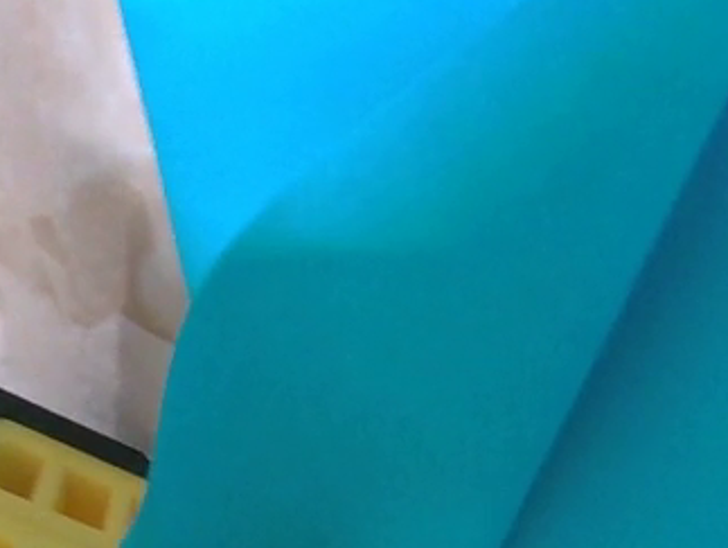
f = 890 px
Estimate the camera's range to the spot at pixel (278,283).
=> It's about 7 cm away.
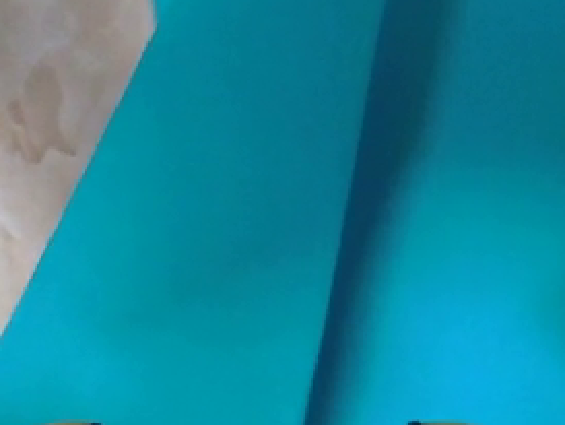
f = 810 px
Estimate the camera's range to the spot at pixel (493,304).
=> It's about 12 cm away.
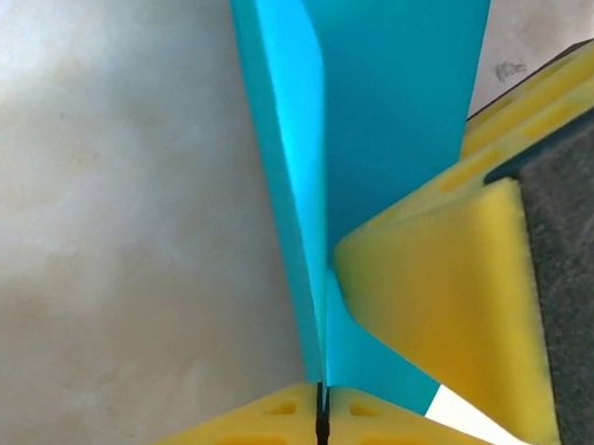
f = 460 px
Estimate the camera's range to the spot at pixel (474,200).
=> It's about 5 cm away.
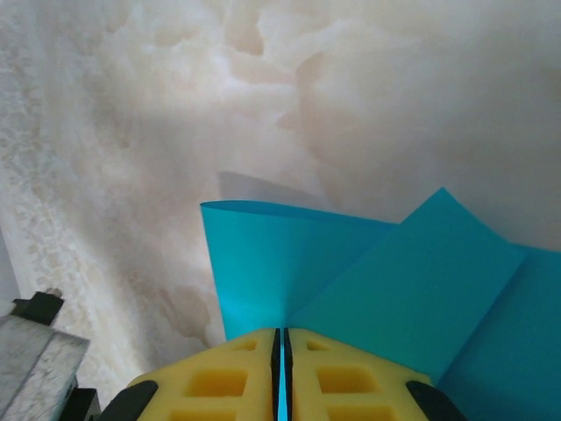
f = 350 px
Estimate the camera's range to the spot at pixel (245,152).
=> It's about 10 cm away.
